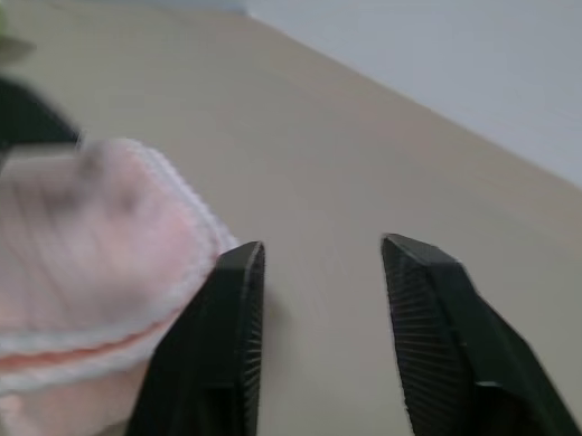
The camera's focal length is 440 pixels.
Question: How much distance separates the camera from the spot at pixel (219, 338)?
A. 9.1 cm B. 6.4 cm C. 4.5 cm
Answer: B

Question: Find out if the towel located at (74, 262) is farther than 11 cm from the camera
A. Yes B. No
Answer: A

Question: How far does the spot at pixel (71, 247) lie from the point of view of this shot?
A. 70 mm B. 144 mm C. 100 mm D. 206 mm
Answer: D

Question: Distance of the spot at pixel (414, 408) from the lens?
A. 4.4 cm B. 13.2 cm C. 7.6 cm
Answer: C

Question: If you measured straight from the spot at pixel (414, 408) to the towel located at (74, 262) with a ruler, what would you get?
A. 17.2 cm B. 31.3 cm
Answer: A

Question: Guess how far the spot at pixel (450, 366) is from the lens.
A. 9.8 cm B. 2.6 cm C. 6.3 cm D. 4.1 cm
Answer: C

